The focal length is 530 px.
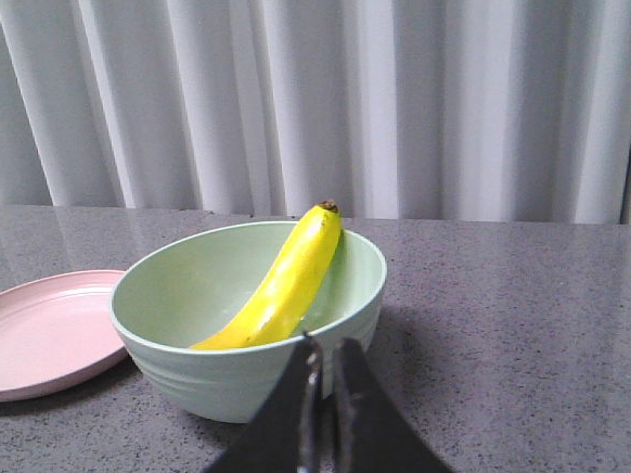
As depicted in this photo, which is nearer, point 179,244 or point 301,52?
point 179,244

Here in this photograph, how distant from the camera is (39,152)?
0.87 m

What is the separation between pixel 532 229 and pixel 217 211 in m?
0.45

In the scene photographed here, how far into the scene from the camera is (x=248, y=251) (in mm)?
472

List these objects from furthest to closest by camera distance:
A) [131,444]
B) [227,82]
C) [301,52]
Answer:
[227,82] → [301,52] → [131,444]

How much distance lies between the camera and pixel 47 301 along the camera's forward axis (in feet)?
1.85

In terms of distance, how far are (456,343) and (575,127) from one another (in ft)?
1.12

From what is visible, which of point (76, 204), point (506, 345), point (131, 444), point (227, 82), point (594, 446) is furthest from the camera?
point (76, 204)

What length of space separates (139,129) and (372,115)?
36.3 cm

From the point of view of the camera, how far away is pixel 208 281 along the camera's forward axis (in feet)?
1.51

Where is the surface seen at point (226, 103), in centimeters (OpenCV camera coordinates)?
(-12.6, -18.7, 74.8)

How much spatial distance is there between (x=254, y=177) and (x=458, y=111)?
12.13 inches

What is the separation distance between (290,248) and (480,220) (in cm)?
36.2

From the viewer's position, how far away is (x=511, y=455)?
13.10 inches

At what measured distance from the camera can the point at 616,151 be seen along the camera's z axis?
61.3cm

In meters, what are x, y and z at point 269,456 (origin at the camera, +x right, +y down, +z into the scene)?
(-0.006, 0.030, 0.074)

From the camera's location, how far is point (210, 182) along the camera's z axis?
0.80 m

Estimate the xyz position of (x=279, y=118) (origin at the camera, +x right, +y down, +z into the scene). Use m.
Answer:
(-0.049, -0.159, 0.715)

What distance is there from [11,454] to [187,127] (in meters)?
0.53

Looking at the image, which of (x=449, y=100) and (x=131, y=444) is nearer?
(x=131, y=444)

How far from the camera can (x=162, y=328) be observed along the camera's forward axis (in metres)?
0.41

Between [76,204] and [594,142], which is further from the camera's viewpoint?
[76,204]

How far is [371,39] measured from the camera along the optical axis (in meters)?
0.64
